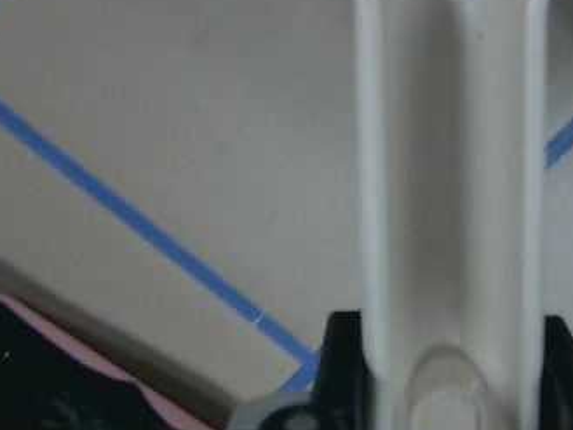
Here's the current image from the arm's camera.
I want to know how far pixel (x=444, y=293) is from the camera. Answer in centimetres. 14.5
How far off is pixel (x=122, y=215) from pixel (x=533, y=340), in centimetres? 28.8
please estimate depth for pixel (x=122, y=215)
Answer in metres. 0.394
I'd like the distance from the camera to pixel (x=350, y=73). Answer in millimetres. 358
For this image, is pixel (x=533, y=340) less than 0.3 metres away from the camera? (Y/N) Y
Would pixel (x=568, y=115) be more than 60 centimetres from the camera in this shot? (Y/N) N
